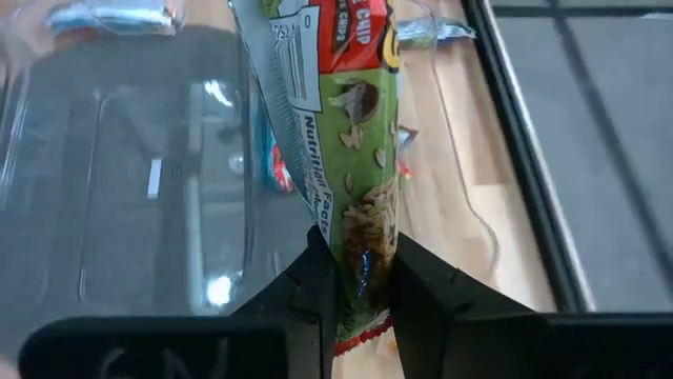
[INFO] pixel (x=611, y=151) distance from lens: 57.4 in
[INFO] camera-to-green-wrapped granola bar at (x=347, y=138) distance: 2.9 in
[INFO] pixel (x=611, y=151) to the green-wrapped granola bar at (x=347, y=138) dist: 72.1 in
[INFO] depth at pixel (x=327, y=54): 2.8 in
[INFO] pixel (x=146, y=230) z-depth: 12.4 in
[INFO] measured depth of pixel (x=68, y=302): 11.3 in
